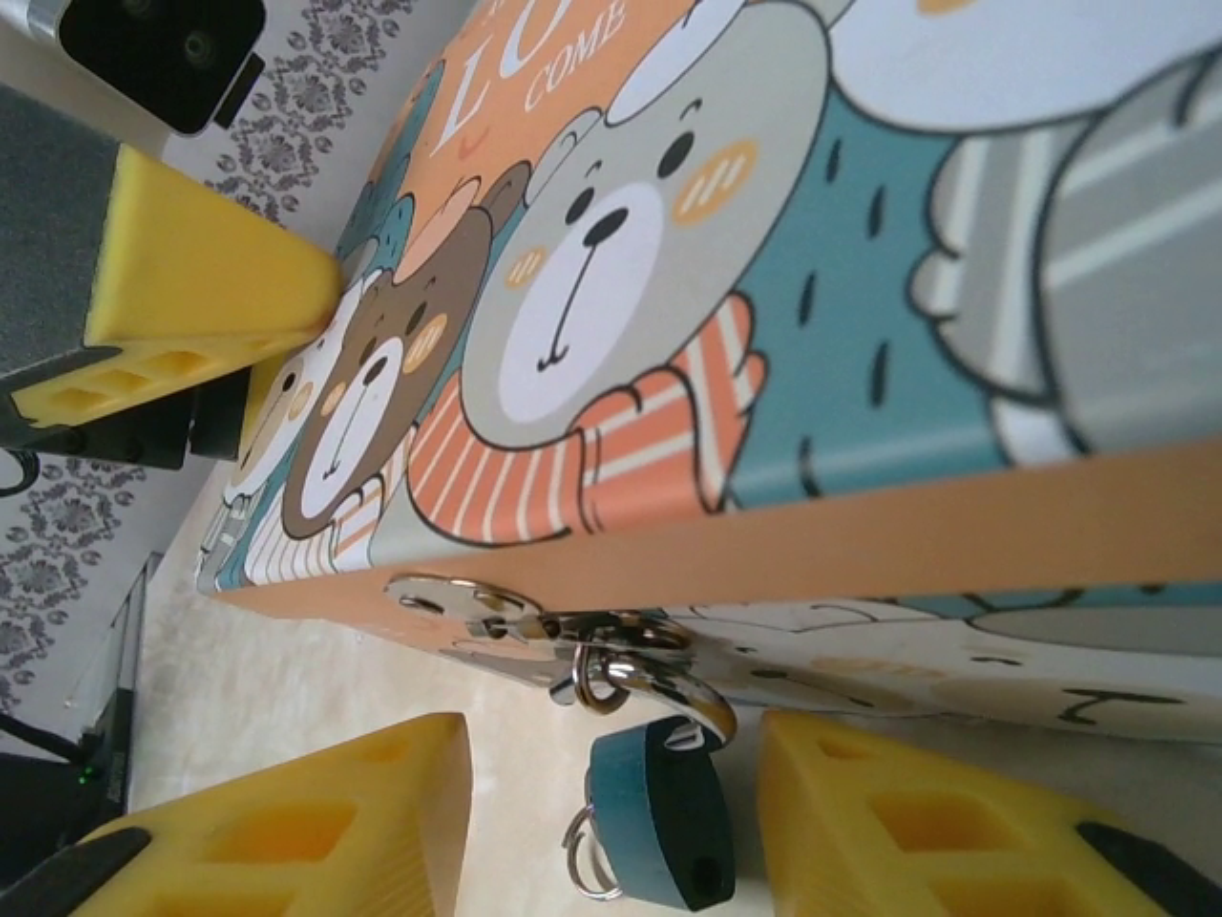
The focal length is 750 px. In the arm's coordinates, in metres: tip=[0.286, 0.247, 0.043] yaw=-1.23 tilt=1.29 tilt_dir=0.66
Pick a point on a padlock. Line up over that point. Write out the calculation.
Padlock: pixel (659, 828)
Spot straight below the gripper: (680, 771)
Offset right in the image ≈ -0.005 m
Offset up in the image ≈ -0.007 m
Image right, in the arm's axes = (cos(yaw), sin(yaw)) = (cos(-1.23), sin(-1.23)) = (0.334, -0.942)
Image up, in the arm's axes = (-sin(yaw), cos(yaw)) = (0.942, 0.334)
Move = offset right · image right + offset up · image up = -0.005 · (0.334, -0.942) + (-0.007) · (0.942, 0.334) = (-0.008, 0.002) m
Target = tip + move = (0.286, 0.247) + (-0.008, 0.002) = (0.278, 0.249) m
Length of the move = √((-0.008)² + 0.002²) = 0.008 m
Lined up before the move (within 0.02 m)? 0.008 < 0.02, so yes
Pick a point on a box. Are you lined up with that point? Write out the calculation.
Box: pixel (802, 287)
Spot straight below the gripper: (680, 771)
Offset right in the image ≈ 0.057 m
Offset up in the image ≈ 0.001 m
Image right, in the arm's axes = (cos(yaw), sin(yaw)) = (cos(-1.23), sin(-1.23)) = (0.334, -0.942)
Image up, in the arm's axes = (-sin(yaw), cos(yaw)) = (0.942, 0.334)
Move = offset right · image right + offset up · image up = 0.057 · (0.334, -0.942) + 0.001 · (0.942, 0.334) = (0.020, -0.053) m
Target = tip + move = (0.286, 0.247) + (0.020, -0.053) = (0.306, 0.194) m
Length of the move = √(0.020² + (-0.053)²) = 0.057 m
Lined up (within 0.02 m)? 0.057 ≥ 0.02, so no
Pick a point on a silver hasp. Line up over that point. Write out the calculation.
Silver hasp: pixel (501, 608)
Spot straight below the gripper: (680, 771)
Offset right in the image ≈ 0.011 m, after correcting for the viewing angle (in raw pixels, the point is left of the landing spot)
Offset up in the image ≈ 0.005 m
Image right, in the arm's axes = (cos(yaw), sin(yaw)) = (cos(-1.23), sin(-1.23)) = (0.334, -0.942)
Image up, in the arm's axes = (-sin(yaw), cos(yaw)) = (0.942, 0.334)
Move = offset right · image right + offset up · image up = 0.011 · (0.334, -0.942) + 0.005 · (0.942, 0.334) = (0.008, -0.009) m
Target = tip + move = (0.286, 0.247) + (0.008, -0.009) = (0.294, 0.238) m
Length of the move = √(0.008² + (-0.009)²) = 0.012 m
Lined up before the move (within 0.02 m)? 0.012 < 0.02, so yes
